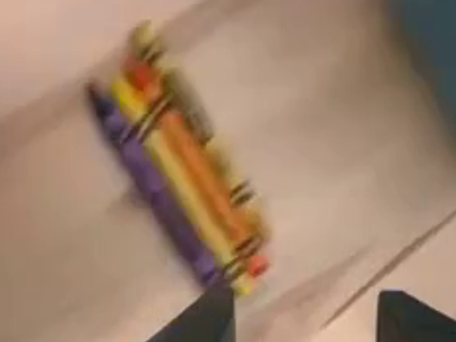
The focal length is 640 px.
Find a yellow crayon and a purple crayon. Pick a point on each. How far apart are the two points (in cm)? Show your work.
Yellow crayon: at (148, 46), depth ≈ 23.0 cm
Purple crayon: at (148, 179), depth ≈ 22.7 cm
Offset across the image ≈ 4.8 cm
Depth offset = 23.0 − 22.7 = 0.3 cm
Total distance = √(offset across the image² + depth offset²) = √(4.8² + 0.3²) = 4.8 cm
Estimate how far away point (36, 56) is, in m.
0.221
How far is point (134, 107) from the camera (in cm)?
22.6
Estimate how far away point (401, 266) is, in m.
0.264
